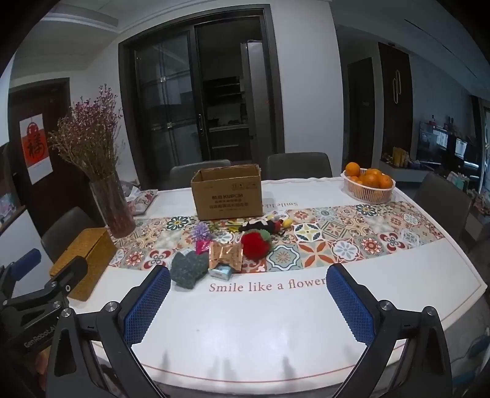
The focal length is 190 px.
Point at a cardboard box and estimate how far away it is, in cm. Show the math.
Location: (223, 192)
Endpoints: (193, 194), (261, 190)
Apparent size = sqrt((261 - 193)^2 + (194 - 190)^2) = 68 px
Actual size: about 22.7 cm
Distance from the camera = focal length * actual size / apparent size = 190 * 22.7 / 68 = 63.4 cm
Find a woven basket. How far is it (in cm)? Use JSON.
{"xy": [370, 195], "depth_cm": 64.5}
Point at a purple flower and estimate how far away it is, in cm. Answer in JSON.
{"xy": [199, 232], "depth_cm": 54.0}
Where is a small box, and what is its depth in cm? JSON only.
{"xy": [94, 245], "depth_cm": 44.1}
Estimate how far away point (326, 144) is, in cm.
160.2
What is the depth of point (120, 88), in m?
1.29
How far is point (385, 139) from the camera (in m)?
2.16
